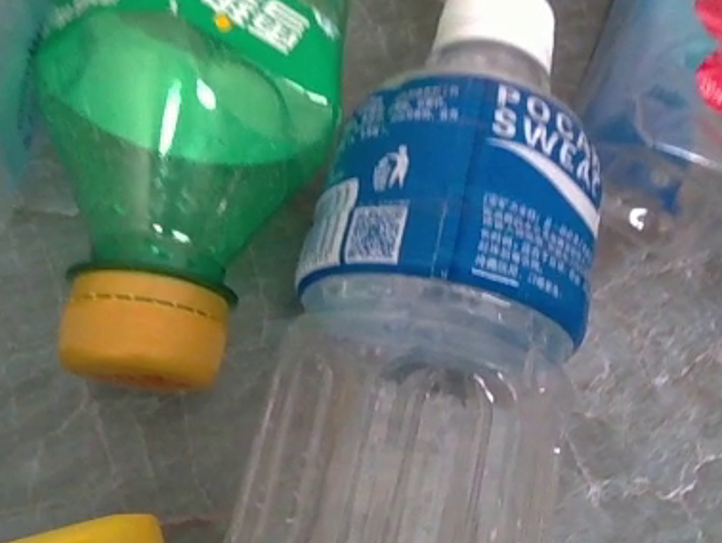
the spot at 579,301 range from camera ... 15 cm
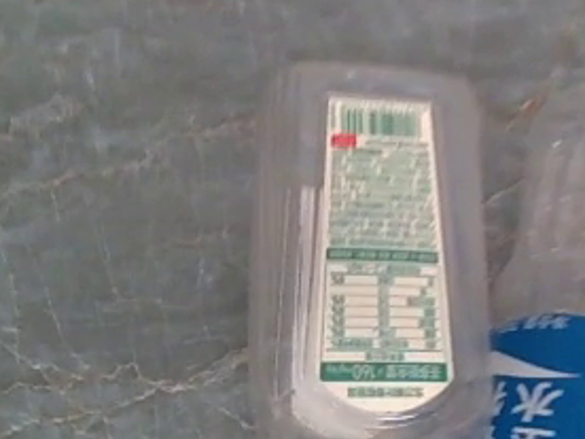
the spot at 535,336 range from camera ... 20 cm
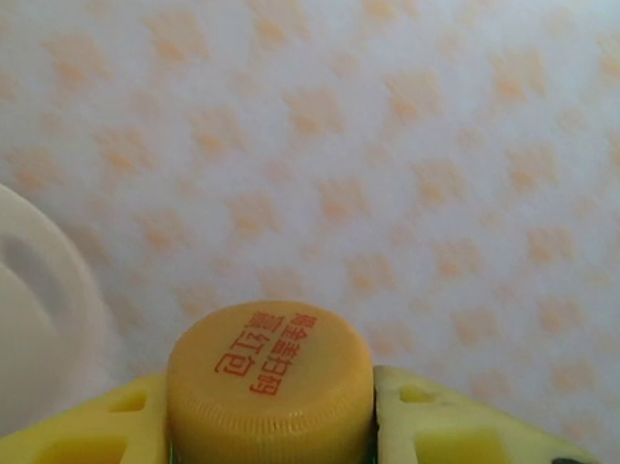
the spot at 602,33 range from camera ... 48 cm
